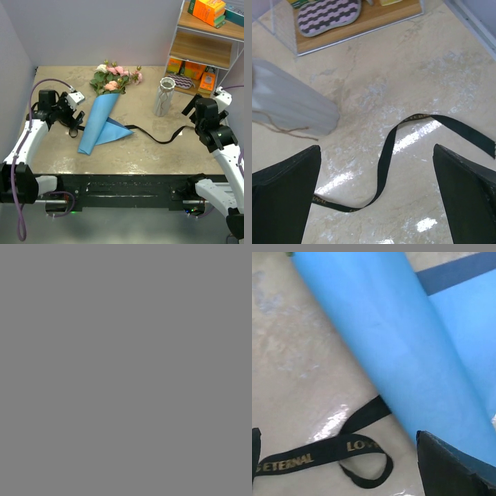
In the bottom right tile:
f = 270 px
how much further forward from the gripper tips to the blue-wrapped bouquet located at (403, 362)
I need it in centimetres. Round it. 10 centimeters
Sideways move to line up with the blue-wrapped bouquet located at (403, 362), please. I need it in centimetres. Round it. 6 centimeters right
